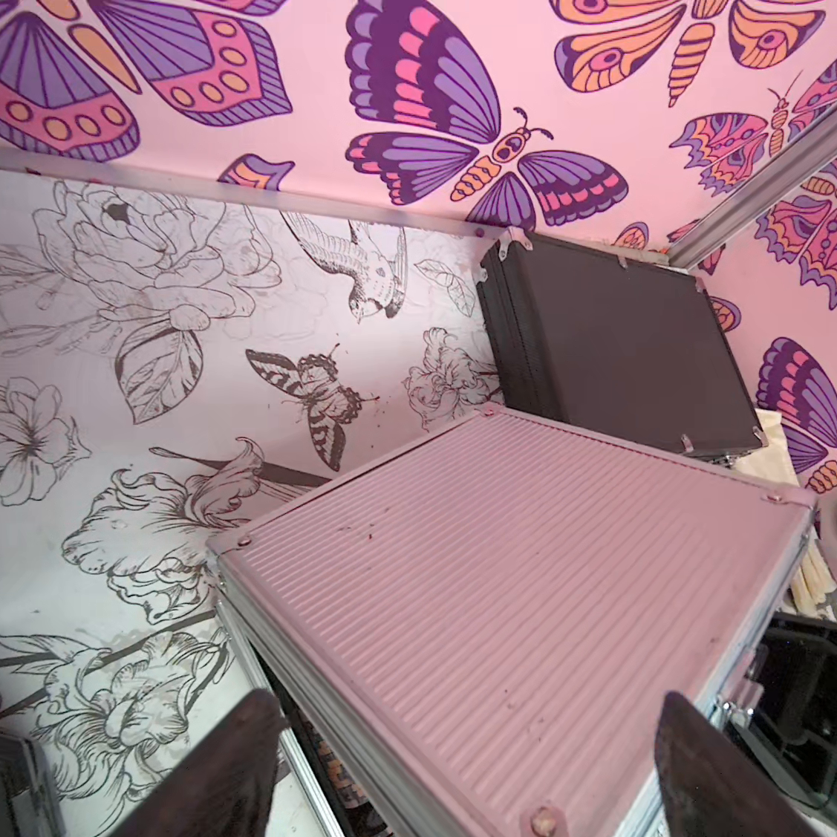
Do I correct left or right to get aligned with the wide black case at [614, 357]? Use a full sentence.
=> Compared with the jaws, the wide black case at [614, 357] is off to the right.
how far ahead along the gripper direction is the wide black case at [614, 357]
Use a full sentence.
=> To be level with the wide black case at [614, 357], the gripper must still advance 363 millimetres.
